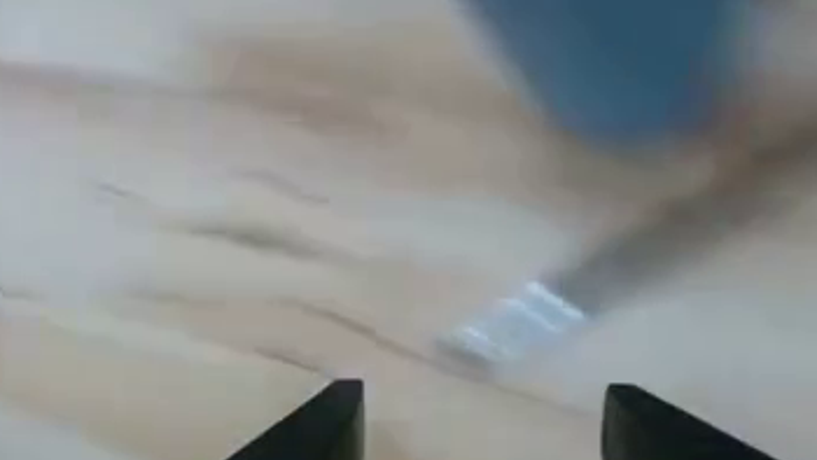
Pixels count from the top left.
Prompt: Which horizontal and vertical shift centers the end effector on the blue cup, in millimetres?
Response: Right 36 mm; up 40 mm.

Prompt: From the tips of the fingers, how far forward along the approach axis is the blue cup, in millimetres?
Response: Approx. 84 mm.

